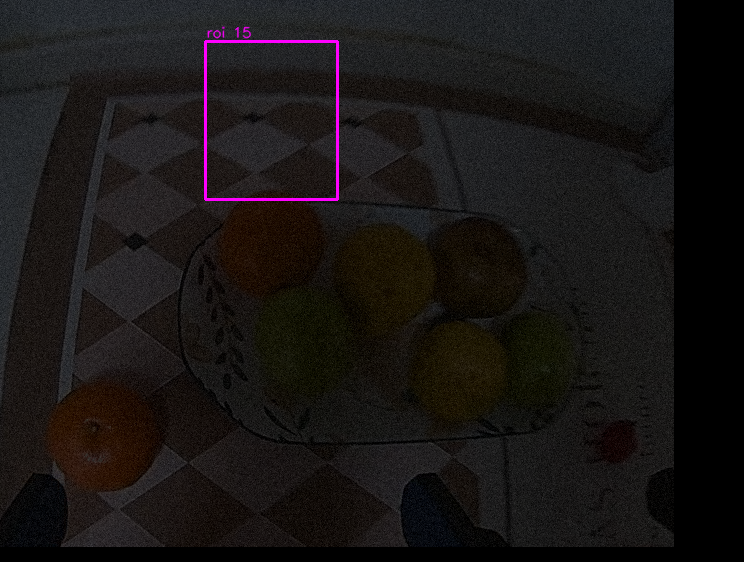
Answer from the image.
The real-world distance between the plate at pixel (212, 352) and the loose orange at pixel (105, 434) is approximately 3.3 inches.
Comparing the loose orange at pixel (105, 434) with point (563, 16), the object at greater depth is point (563, 16).
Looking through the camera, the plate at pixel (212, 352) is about 11.1 inches away.
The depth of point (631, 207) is 17.4 inches.
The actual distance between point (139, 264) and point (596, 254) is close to 14.9 inches.
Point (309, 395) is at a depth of 10.7 inches.
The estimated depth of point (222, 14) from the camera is 14.8 inches.
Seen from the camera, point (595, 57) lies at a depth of 17.0 inches.
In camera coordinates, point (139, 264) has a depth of 12.5 inches.
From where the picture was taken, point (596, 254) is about 16.0 inches away.
